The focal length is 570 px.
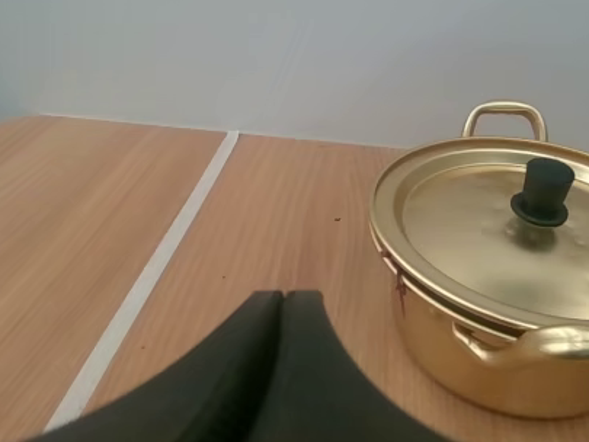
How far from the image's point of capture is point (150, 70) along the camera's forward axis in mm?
495

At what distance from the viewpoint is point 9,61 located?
1.692 feet

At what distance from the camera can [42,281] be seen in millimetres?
351

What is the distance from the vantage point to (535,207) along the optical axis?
265 mm

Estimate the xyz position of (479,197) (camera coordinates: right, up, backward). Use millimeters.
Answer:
(98, 13, -293)

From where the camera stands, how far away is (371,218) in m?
0.272

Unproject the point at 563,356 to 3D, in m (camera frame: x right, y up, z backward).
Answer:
(0.096, -0.049, -0.195)

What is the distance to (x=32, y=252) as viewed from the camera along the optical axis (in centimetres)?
37.4

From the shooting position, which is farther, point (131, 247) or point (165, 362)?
point (131, 247)

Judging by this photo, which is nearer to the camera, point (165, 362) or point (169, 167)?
point (165, 362)

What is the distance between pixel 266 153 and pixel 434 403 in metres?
0.273

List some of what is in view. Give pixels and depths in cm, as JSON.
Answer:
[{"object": "pot", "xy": [517, 362], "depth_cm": 21.4}]

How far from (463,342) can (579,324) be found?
2.03 inches

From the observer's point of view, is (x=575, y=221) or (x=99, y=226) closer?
(x=575, y=221)

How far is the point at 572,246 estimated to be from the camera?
0.254m

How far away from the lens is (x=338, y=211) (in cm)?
41.2

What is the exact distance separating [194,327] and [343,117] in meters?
0.242

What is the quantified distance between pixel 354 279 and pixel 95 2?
31.6 cm
